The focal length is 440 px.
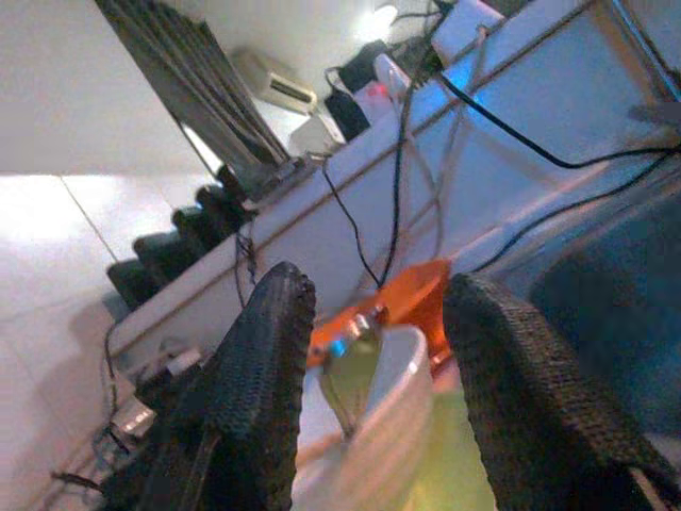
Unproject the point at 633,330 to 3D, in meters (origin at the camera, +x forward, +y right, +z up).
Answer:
(0.404, 0.276, -0.069)

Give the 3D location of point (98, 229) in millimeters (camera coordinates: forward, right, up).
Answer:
(902, -526, 61)

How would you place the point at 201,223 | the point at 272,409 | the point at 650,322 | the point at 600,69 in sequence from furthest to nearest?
the point at 201,223
the point at 600,69
the point at 650,322
the point at 272,409

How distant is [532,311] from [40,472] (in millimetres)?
757

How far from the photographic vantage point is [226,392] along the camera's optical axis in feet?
0.21

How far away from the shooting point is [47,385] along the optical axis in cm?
66.3

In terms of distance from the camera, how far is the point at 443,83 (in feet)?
1.67

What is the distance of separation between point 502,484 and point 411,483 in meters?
0.12

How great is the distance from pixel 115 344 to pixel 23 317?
5.66 inches

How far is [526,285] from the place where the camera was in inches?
16.09

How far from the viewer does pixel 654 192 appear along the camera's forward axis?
1.348ft

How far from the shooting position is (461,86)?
49.7 cm

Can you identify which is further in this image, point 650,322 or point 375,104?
point 375,104

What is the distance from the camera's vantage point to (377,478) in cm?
15.5

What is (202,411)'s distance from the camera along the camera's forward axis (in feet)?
0.20

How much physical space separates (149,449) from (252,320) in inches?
19.26

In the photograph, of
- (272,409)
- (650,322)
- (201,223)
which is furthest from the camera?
(201,223)

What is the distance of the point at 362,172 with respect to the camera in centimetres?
56.4

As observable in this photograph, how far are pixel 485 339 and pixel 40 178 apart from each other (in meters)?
1.03

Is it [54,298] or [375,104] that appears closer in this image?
[375,104]

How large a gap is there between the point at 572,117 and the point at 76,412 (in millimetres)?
821

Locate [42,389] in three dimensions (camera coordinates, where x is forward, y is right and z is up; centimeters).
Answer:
(65.5, -46.9, -20.2)

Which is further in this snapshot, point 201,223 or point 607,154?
point 201,223
